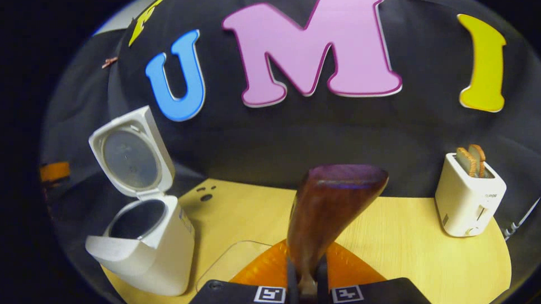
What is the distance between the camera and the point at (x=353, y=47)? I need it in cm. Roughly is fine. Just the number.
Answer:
26
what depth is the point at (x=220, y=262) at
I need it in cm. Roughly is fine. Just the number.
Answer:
33
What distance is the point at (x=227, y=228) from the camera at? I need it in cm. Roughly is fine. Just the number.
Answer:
47
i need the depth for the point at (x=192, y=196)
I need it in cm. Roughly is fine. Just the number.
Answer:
72
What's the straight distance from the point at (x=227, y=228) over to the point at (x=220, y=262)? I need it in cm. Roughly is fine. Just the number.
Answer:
14
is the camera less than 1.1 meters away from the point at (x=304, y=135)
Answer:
yes
